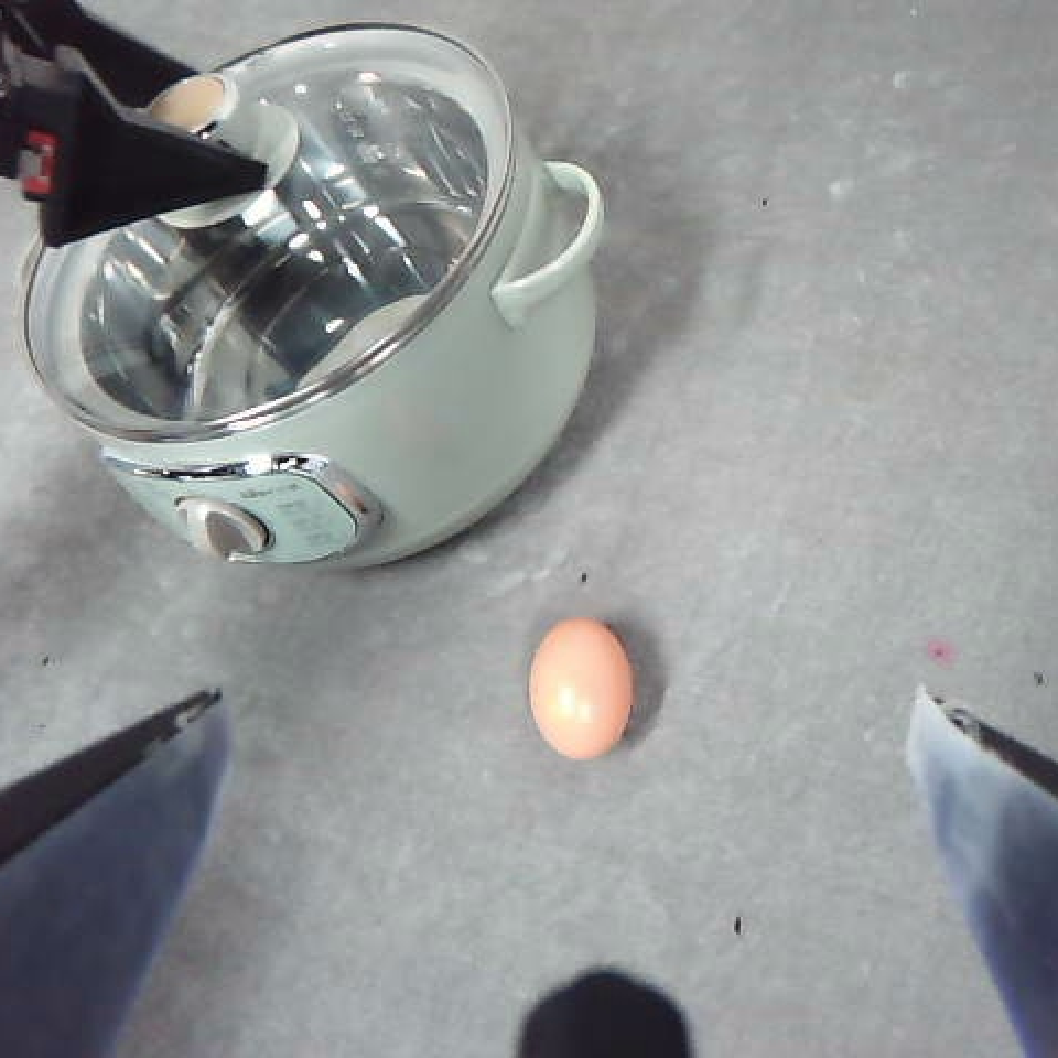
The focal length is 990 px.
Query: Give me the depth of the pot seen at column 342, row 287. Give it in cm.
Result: 53.0 centimetres
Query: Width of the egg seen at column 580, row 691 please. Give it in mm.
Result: 44 millimetres
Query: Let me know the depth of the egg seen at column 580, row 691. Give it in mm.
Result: 394 millimetres
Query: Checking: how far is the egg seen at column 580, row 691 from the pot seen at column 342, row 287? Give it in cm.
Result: 26.8 centimetres
